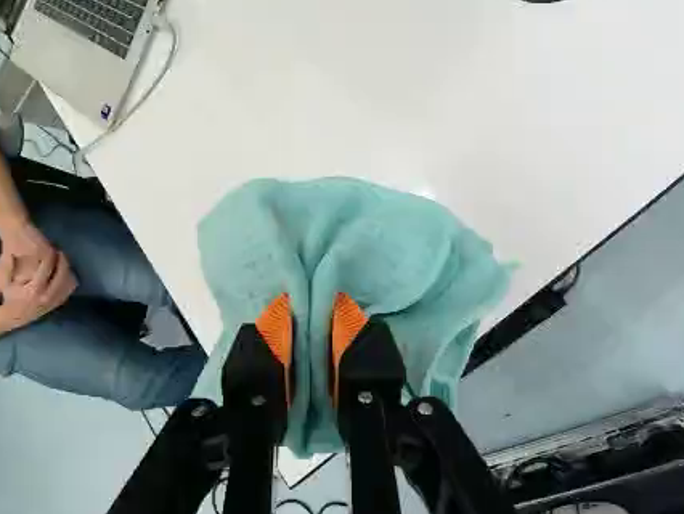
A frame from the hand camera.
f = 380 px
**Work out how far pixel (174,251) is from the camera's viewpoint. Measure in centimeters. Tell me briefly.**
About 44.4 cm from the camera.

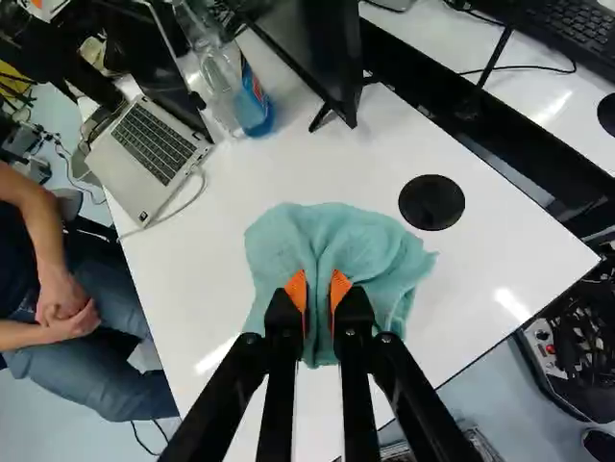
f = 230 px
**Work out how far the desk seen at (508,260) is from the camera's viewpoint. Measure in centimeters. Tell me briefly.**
About 28.8 cm from the camera.

